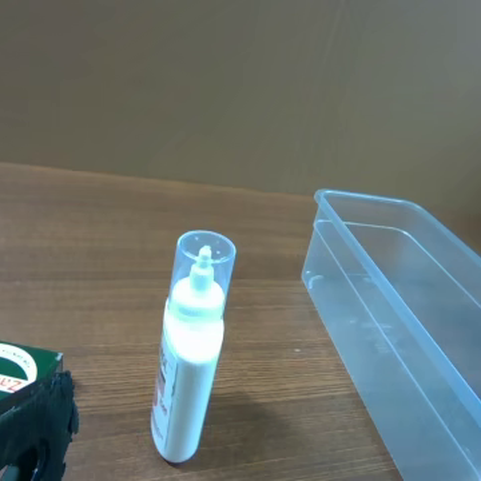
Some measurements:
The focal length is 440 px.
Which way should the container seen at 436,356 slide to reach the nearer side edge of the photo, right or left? right
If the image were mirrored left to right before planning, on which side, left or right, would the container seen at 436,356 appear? left
